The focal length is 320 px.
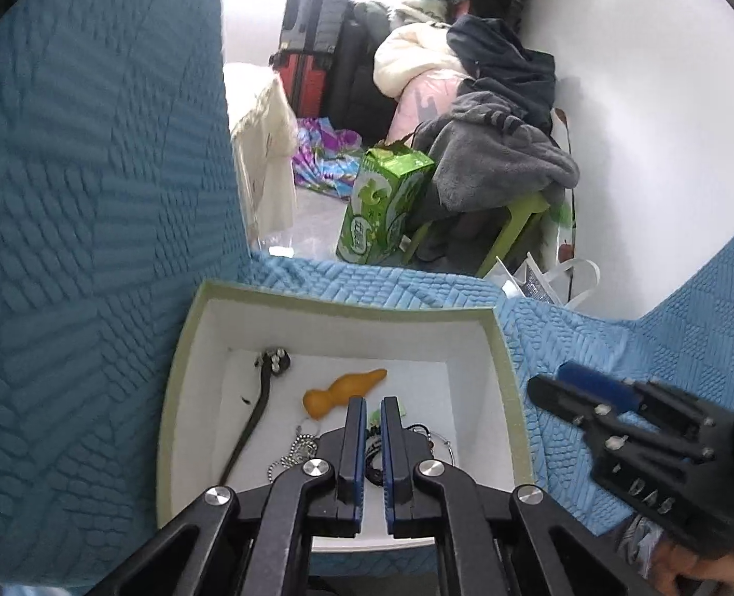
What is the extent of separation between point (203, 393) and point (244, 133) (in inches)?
13.98

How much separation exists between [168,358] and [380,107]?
1.353m

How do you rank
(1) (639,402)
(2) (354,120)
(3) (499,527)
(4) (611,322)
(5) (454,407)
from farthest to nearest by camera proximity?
(2) (354,120)
(4) (611,322)
(5) (454,407)
(1) (639,402)
(3) (499,527)

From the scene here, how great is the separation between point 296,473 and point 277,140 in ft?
2.236

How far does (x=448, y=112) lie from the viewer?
2.391 feet

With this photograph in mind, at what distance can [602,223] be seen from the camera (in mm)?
694

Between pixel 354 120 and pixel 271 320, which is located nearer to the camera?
pixel 271 320

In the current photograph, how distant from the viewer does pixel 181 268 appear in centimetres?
20.8

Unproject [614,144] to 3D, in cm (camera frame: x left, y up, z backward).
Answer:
(-68.9, 44.8, -61.7)

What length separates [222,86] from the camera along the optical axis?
8.03 inches

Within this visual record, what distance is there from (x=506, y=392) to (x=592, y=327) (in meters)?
0.375

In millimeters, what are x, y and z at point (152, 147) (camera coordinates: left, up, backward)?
(125, 91, -141)

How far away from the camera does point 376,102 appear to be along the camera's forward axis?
119.5 centimetres

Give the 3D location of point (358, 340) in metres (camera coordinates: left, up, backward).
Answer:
(0.008, -0.038, -0.286)

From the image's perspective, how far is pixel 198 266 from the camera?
0.235 metres

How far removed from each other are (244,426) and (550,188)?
2.436ft

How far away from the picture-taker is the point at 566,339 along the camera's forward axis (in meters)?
0.422

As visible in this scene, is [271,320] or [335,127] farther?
[335,127]

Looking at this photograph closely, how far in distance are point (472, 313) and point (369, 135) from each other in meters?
1.332

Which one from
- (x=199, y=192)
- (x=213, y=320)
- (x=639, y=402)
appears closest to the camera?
(x=639, y=402)

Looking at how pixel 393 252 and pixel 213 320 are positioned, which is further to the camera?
pixel 393 252

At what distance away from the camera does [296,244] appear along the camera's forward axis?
3.291 feet

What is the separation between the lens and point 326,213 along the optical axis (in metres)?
1.106
